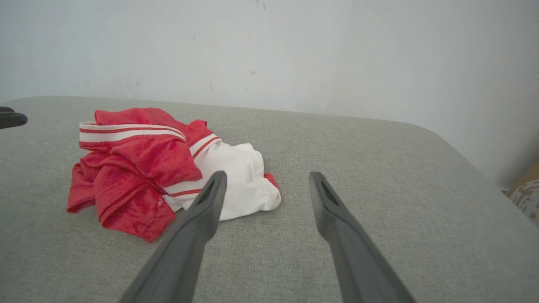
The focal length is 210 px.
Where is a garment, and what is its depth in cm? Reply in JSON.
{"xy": [152, 161], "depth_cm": 18.8}
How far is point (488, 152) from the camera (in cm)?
62.0
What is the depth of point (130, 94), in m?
0.64
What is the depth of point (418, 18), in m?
0.45
